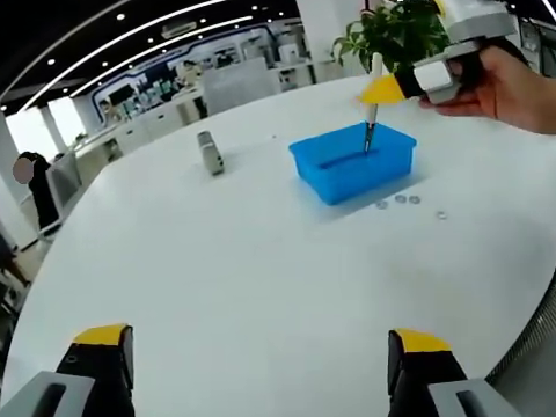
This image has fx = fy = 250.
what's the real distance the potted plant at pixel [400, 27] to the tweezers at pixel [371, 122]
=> About 50.1 cm.
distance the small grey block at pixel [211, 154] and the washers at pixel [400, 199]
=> About 34.4 cm.
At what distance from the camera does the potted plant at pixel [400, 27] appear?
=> About 45.2 cm.
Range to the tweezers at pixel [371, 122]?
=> About 23.1 cm.
